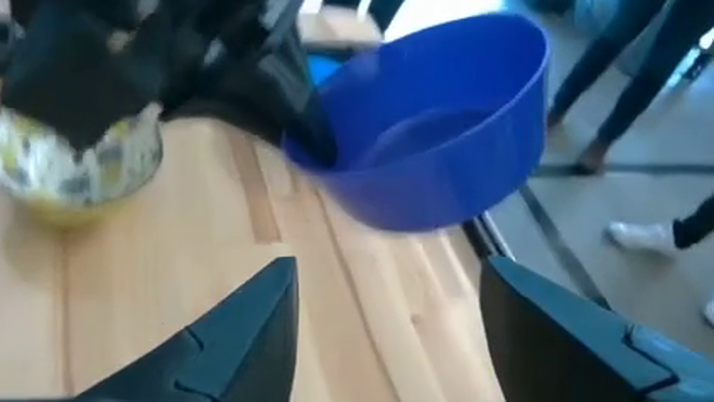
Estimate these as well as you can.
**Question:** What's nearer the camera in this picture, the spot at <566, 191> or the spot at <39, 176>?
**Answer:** Depth-wise, of the spot at <566, 191> and the spot at <39, 176>, the nearer is the spot at <39, 176>.

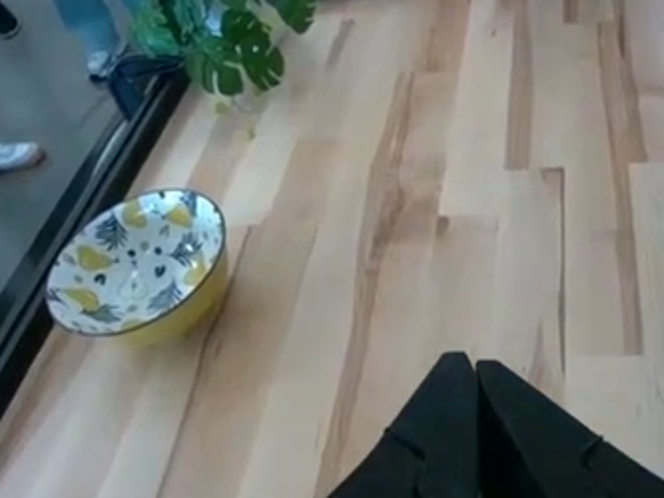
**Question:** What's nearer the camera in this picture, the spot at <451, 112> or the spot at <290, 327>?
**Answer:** Depth-wise, of the spot at <451, 112> and the spot at <290, 327>, the nearer is the spot at <290, 327>.

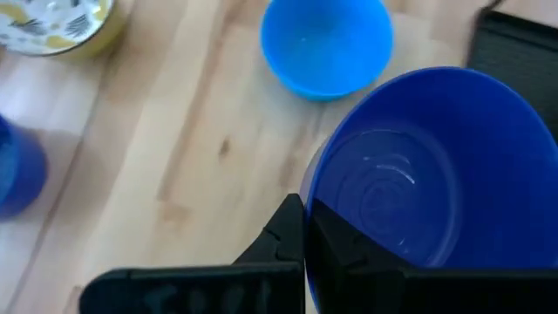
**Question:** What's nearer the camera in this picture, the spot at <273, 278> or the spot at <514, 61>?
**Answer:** Depth-wise, of the spot at <273, 278> and the spot at <514, 61>, the nearer is the spot at <273, 278>.

